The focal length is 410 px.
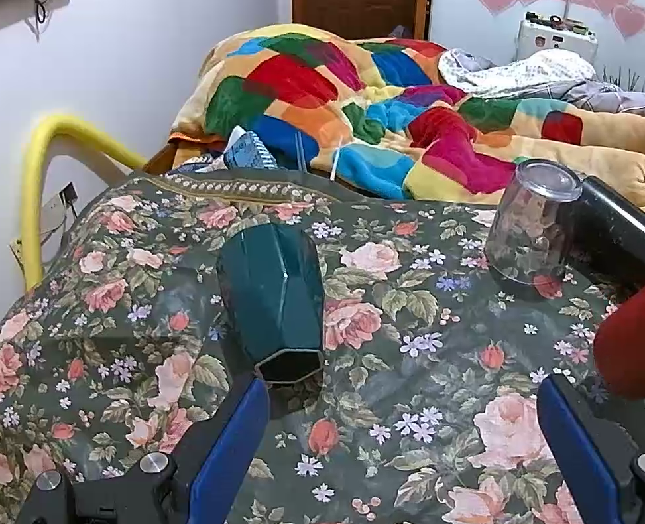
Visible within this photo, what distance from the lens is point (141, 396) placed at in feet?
1.032

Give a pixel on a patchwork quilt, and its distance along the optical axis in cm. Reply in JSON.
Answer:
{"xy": [376, 111], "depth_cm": 79.7}

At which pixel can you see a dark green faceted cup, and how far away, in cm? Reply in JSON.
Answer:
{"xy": [272, 304], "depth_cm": 23.6}

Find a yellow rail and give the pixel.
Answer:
[34, 188]

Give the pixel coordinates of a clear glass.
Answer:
[524,230]

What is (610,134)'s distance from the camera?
1.975 feet

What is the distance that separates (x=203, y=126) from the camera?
2.529 ft

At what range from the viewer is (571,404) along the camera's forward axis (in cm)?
8.5

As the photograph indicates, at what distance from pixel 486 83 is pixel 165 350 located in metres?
0.908

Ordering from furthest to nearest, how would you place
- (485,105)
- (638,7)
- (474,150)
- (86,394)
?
(638,7), (485,105), (474,150), (86,394)

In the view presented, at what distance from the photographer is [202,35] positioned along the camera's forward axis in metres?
1.742

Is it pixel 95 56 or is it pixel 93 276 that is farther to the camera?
pixel 95 56

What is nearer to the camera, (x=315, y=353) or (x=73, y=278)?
(x=315, y=353)

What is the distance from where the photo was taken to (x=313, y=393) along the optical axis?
0.253m

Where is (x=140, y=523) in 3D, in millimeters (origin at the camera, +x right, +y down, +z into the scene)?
(-37, 47, 59)

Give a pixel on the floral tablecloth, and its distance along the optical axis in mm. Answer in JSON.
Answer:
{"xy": [402, 442], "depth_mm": 220}

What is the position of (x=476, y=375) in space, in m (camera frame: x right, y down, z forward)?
(0.099, 0.074, 0.246)

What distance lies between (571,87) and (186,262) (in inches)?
32.07

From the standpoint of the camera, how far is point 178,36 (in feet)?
5.109

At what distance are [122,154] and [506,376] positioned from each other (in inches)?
56.42

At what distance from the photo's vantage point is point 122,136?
136.9 cm

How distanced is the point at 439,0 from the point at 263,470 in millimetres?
2182
